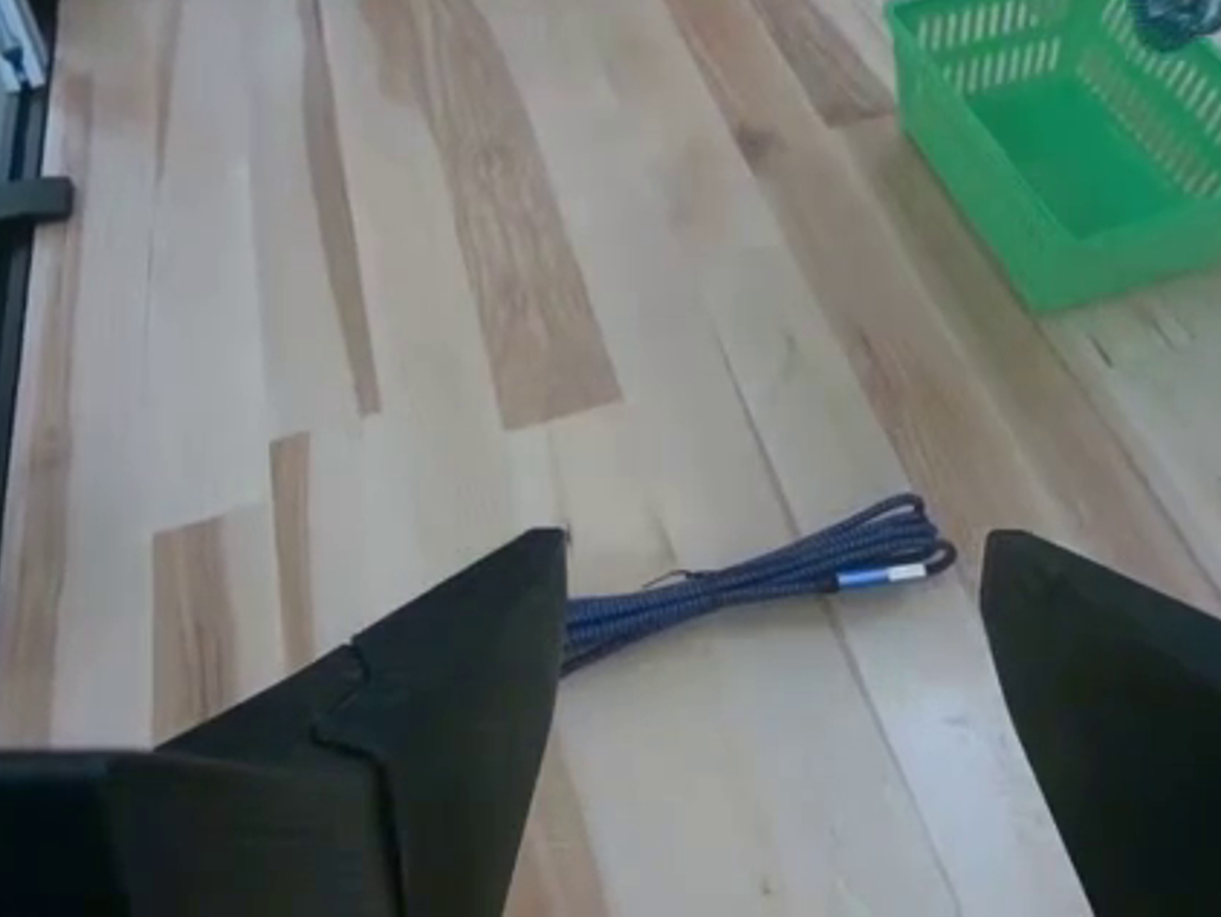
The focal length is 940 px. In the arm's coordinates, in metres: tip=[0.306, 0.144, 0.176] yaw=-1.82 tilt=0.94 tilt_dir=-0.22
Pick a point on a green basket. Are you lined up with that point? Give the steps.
Green basket: at (1112, 148)
Going straight down, the gripper lands at: (752, 831)
Error right in the picture ≈ 0.173 m
Error up in the picture ≈ 0.281 m
Picture right, in the arm's axes = (cos(yaw), sin(yaw)) = (cos(-1.82), sin(-1.82)) = (-0.247, -0.969)
Picture up, in the arm's axes = (-sin(yaw), cos(yaw)) = (0.969, -0.247)
Move = error right × picture right + error up × picture up = 0.173 × (-0.247, -0.969) + 0.281 × (0.969, -0.247) = (0.230, -0.237) m
Target = tip + move = (0.306, 0.144) + (0.230, -0.237) = (0.536, -0.093) m
Length of the move = √(0.230² + (-0.237)²) = 0.330 m
Lined up (within 0.02 m)? 0.330 ≥ 0.02, so no
